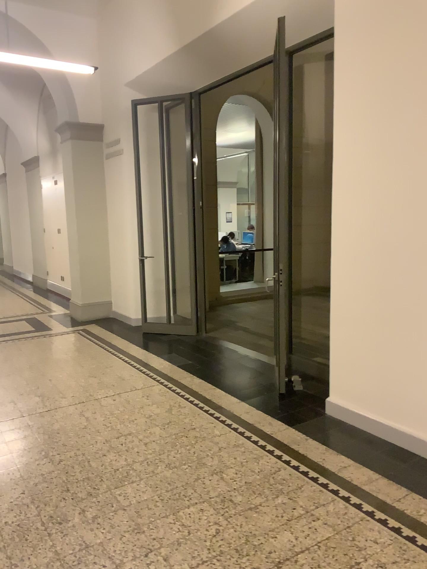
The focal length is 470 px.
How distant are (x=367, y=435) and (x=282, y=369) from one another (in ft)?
4.89

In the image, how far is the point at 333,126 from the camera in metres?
3.41

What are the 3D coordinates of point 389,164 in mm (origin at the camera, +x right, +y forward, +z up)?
(1150, 3080, 741)

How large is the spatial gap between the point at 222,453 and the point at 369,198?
1.99 m

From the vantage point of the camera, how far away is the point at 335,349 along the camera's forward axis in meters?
3.58

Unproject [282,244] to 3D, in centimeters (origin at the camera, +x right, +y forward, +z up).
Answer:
(70, 476, 34)

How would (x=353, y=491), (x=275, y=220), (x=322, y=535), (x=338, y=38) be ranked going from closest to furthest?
(x=322, y=535) → (x=353, y=491) → (x=338, y=38) → (x=275, y=220)

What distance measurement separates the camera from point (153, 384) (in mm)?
4406

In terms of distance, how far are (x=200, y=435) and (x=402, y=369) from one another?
1.46 metres

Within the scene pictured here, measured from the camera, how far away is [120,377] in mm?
4574

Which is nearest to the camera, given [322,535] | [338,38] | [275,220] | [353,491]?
[322,535]

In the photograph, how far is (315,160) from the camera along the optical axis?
484 cm

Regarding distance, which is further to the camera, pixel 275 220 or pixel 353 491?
pixel 275 220

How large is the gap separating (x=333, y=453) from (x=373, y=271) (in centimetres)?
125

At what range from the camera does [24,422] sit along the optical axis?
144 inches

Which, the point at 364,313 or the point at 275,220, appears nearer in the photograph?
the point at 364,313

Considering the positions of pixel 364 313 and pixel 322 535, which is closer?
pixel 322 535

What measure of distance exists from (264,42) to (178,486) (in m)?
3.99

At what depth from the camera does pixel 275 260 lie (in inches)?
193

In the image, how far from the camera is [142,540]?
90.3 inches

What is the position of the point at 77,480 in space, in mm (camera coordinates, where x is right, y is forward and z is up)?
(-802, 2814, -1202)

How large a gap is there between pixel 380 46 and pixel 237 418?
2.79 m

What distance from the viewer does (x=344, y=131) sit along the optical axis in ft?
10.9
